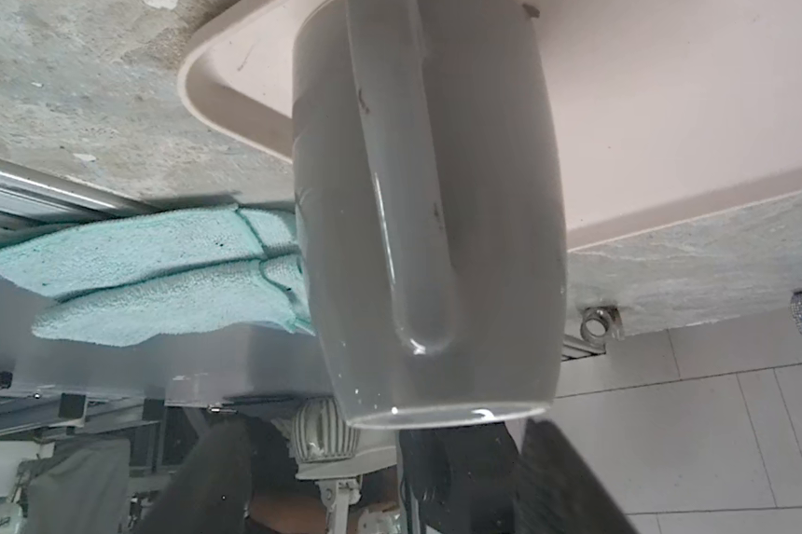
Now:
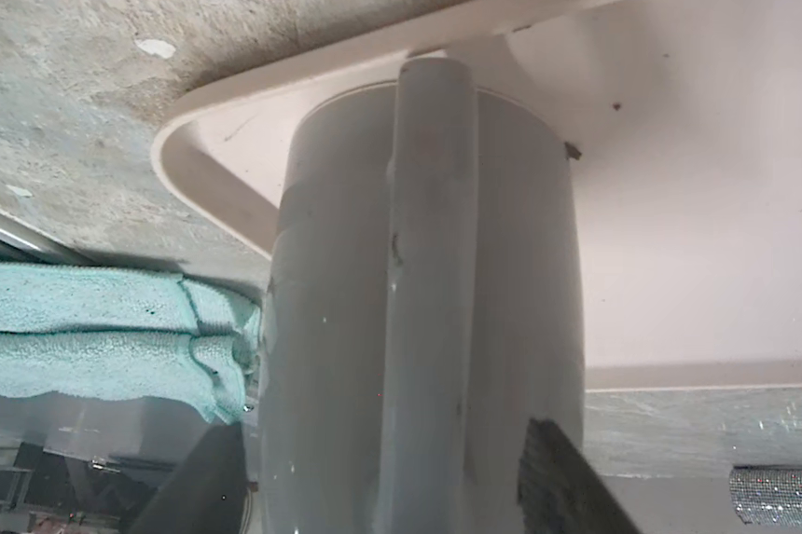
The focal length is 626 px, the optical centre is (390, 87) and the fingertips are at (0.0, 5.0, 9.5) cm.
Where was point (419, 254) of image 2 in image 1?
[389, 104]
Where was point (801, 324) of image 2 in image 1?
[795, 131]
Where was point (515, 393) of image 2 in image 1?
[501, 226]
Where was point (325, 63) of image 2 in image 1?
out of view
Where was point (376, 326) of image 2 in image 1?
[372, 171]
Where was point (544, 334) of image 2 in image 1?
[524, 175]
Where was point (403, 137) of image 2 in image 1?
[353, 17]
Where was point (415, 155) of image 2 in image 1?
[366, 29]
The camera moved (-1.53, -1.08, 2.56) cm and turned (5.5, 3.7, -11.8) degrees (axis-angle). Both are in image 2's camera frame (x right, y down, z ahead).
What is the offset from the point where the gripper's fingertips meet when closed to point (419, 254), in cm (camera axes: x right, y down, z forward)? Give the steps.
Same point in image 1: (389, 104)
Lens distortion: small, but non-square pixels can throw off triangulation
Depth ~ 10.9 cm
Right of the camera ~ 0.5 cm
Down from the camera ~ 2.7 cm
Offset = (right, down, depth) - fingertips = (0.5, 2.7, 10.9) - (0.0, 5.0, 9.5) = (0.5, -2.3, 1.4) cm
Between the fingers? no
